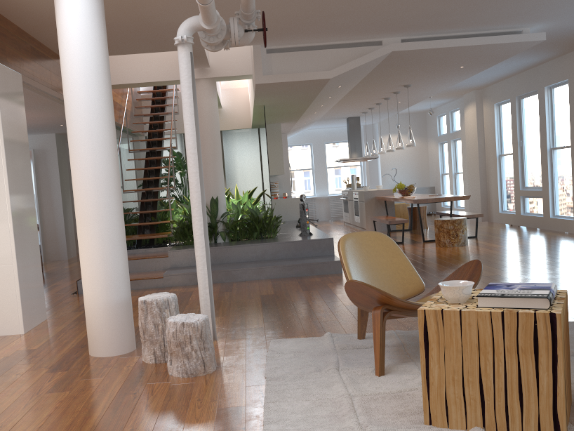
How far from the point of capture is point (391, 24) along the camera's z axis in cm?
679

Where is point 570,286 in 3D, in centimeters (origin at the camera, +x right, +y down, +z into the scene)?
(250, 63, 559)

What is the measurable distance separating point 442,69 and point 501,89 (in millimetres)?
3637

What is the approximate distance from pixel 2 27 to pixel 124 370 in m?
3.24

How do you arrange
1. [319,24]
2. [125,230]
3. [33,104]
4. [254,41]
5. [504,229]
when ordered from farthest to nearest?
[504,229], [125,230], [33,104], [254,41], [319,24]

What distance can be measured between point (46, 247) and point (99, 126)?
8036 millimetres

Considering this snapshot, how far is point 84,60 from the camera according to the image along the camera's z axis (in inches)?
162

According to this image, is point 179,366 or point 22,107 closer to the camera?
point 179,366

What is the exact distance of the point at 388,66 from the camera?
8295 mm

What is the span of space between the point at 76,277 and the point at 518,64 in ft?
24.8

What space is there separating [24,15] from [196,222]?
2.57 metres

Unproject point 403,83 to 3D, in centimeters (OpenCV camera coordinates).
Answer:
(182, -207, 992)

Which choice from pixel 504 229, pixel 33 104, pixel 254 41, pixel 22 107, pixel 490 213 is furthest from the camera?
pixel 490 213

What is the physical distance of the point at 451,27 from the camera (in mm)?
7193

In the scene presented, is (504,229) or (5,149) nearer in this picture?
(5,149)

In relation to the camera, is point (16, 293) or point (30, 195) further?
point (30, 195)

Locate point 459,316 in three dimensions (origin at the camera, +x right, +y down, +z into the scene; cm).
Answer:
(70, 41, 257)

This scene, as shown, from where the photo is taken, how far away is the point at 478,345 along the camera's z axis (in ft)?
8.43

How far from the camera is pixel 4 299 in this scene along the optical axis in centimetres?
512

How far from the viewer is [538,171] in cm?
1089

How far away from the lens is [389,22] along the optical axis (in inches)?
263

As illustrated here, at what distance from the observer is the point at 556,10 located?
6798 mm

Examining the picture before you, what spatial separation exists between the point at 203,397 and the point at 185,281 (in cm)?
402
